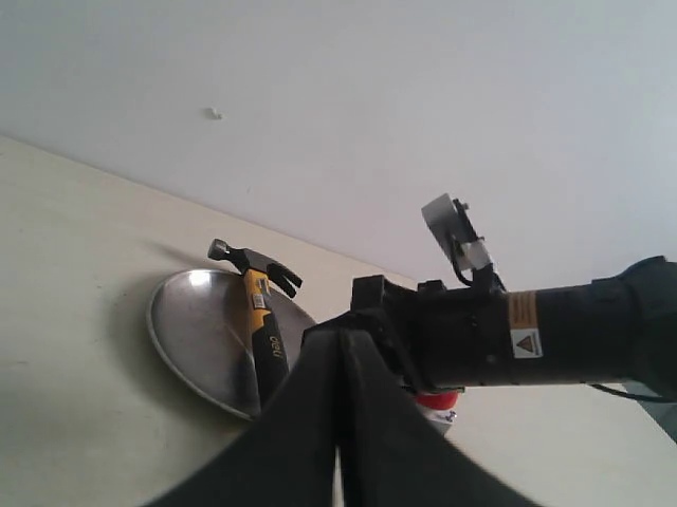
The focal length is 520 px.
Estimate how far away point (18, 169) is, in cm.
55.7
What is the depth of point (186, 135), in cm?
64.9
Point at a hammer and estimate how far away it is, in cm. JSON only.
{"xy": [257, 268], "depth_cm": 56.7}
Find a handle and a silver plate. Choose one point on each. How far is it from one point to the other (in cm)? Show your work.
Handle: at (271, 367), depth ~ 43.8 cm
Silver plate: at (196, 317), depth ~ 49.1 cm
Offset in the image plane ~ 8.4 cm
Depth offset = 49.1 - 43.8 = 5.3 cm
Straight-line distance = sqrt(offset in the image plane**2 + depth offset**2) = sqrt(8.4**2 + 5.3**2) = 9.9 cm
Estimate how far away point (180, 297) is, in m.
0.495
